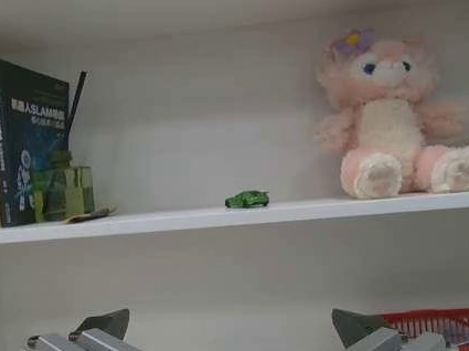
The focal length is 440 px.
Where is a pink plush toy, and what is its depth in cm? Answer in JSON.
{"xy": [380, 82], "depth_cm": 66.5}
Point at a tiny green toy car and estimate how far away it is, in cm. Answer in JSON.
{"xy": [253, 198], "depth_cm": 63.7}
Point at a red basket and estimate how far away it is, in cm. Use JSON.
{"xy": [451, 321], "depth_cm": 79.7}
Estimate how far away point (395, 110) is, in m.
0.664
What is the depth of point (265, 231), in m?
0.825
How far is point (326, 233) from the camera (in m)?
0.815
